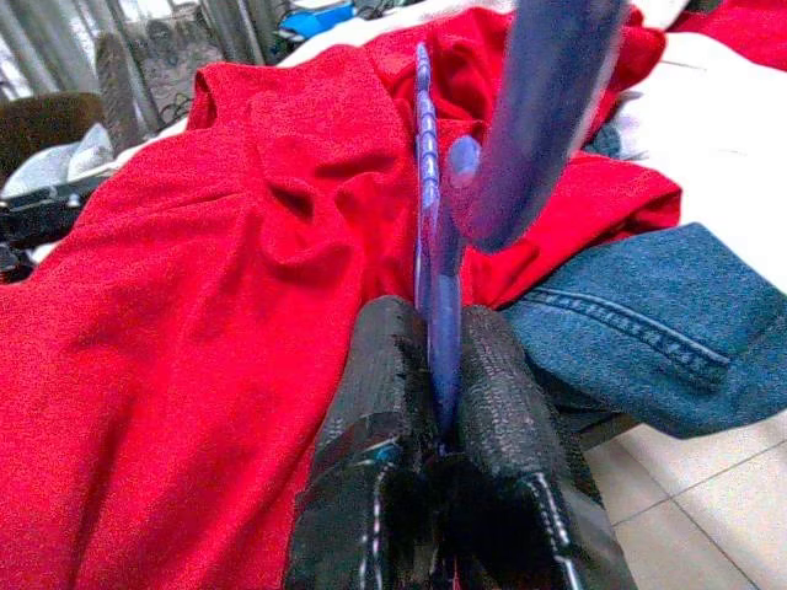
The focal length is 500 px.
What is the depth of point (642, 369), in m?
0.164
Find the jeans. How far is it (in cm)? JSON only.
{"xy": [640, 333], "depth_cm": 16.6}
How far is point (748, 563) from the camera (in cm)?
75.8
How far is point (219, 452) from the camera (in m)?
0.153
